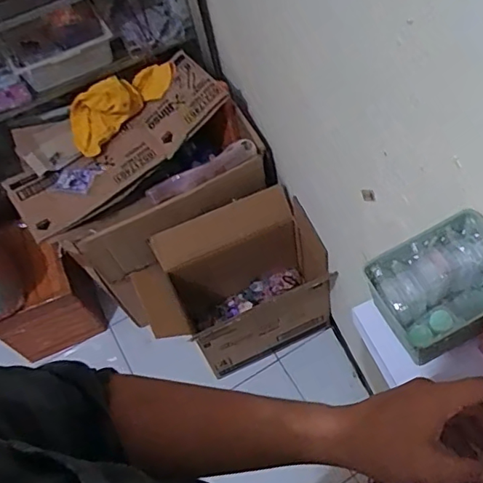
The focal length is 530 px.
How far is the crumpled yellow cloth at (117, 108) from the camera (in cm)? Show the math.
Edges: (76, 145), (170, 60)
Actual size ≈ 34.3 cm
Size in the image = √((170 - 76)² + (145 - 60)²) = 127 px
Distance = focal length · actual size / size in the image = 530 · 34.3 / 127 = 143.1 cm
